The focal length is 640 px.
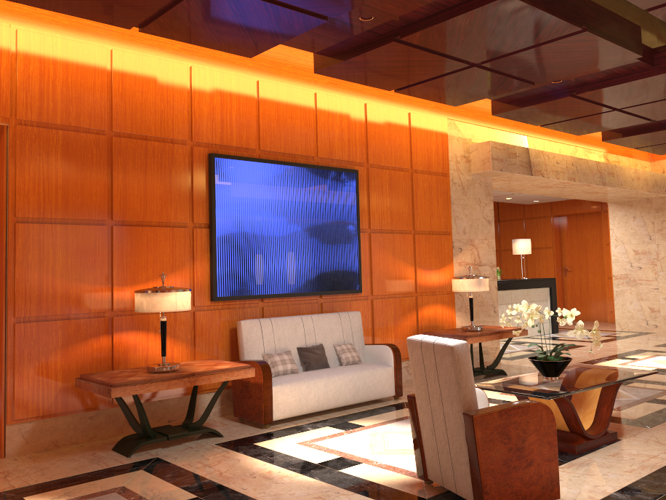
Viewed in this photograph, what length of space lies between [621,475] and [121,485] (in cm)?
328

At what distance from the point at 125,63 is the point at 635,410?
5742mm

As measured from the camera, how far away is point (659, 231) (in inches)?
520

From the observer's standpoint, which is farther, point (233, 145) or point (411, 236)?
point (411, 236)

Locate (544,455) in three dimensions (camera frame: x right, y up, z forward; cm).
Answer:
(120, -116, 370)

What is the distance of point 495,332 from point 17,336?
17.4ft

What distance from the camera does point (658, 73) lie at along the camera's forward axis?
6.52 metres

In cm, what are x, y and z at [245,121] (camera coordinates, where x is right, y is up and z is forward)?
(-91, 134, 666)

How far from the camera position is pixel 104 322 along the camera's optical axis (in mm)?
5596

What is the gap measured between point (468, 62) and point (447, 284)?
3.50m

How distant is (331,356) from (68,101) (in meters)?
3.56

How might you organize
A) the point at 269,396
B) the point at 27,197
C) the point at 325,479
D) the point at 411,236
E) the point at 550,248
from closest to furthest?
the point at 325,479, the point at 27,197, the point at 269,396, the point at 411,236, the point at 550,248

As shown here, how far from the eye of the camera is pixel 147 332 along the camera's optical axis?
5.85 m

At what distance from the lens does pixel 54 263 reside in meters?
5.34

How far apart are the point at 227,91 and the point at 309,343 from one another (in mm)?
2717

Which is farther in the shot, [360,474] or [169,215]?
[169,215]

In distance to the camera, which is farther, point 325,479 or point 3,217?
point 3,217

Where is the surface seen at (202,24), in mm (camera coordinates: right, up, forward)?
(-993, 1716, 4840)

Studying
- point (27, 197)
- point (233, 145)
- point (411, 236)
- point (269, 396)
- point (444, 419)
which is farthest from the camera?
point (411, 236)

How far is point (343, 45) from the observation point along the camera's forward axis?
5.65 meters

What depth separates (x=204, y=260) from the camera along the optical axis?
6.27m

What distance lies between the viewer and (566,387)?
4.72 metres

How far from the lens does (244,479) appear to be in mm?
4395
